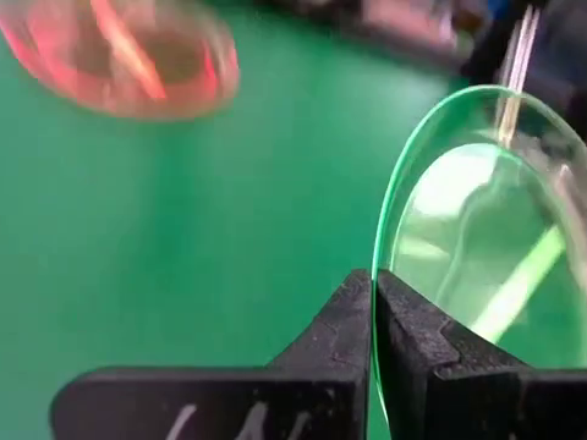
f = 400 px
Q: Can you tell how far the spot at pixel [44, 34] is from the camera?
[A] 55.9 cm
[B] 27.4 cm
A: B
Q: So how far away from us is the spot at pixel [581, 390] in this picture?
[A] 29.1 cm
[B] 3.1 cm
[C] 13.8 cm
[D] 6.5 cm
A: B
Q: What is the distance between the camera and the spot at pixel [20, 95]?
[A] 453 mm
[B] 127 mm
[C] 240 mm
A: C
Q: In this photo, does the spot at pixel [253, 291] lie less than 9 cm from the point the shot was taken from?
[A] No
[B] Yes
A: A
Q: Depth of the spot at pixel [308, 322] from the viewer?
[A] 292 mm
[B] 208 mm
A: B
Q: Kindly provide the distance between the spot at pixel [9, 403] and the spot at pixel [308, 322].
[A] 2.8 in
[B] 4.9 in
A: B
